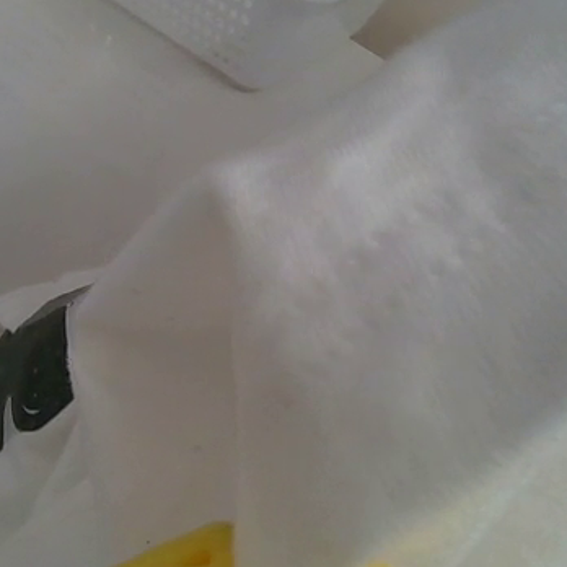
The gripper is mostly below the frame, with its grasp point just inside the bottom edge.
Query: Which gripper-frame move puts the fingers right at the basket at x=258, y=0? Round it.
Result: 0 inches right, 3 inches up, 16 inches forward
